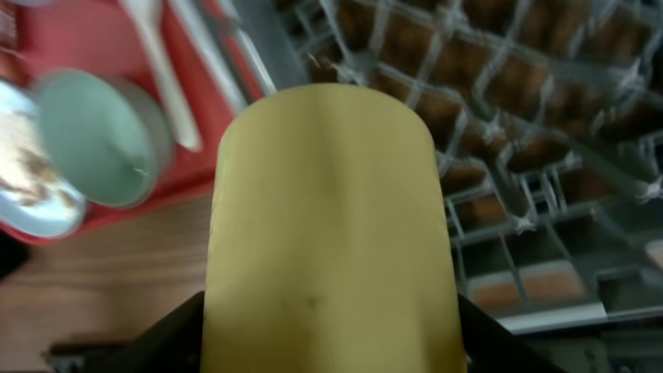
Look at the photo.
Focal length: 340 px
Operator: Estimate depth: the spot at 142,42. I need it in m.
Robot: 0.283 metres
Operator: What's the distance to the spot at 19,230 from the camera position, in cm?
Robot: 41.3 centimetres
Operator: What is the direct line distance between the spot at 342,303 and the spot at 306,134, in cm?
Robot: 3.9 centimetres
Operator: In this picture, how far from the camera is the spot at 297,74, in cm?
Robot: 23.6 centimetres
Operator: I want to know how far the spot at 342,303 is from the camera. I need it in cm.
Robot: 6.7 centimetres
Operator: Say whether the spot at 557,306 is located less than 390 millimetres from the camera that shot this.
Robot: Yes
